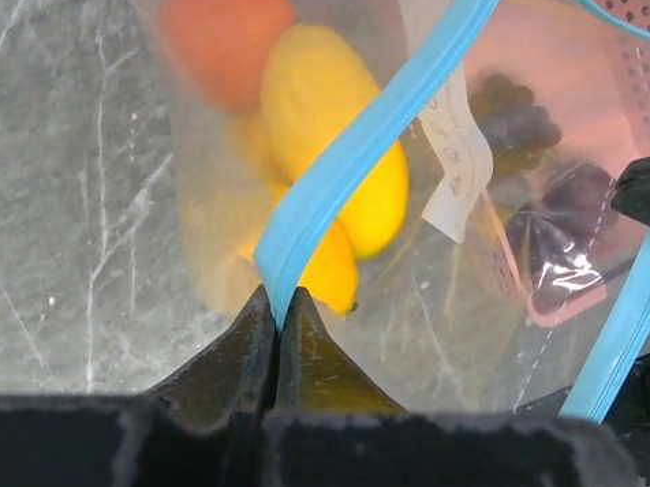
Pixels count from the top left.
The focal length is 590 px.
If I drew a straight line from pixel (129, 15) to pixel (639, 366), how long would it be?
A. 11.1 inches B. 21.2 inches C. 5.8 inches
B
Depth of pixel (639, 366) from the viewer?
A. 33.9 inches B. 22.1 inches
B
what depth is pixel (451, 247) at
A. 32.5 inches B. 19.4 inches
B
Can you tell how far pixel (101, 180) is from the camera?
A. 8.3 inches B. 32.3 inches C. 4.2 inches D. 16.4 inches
D
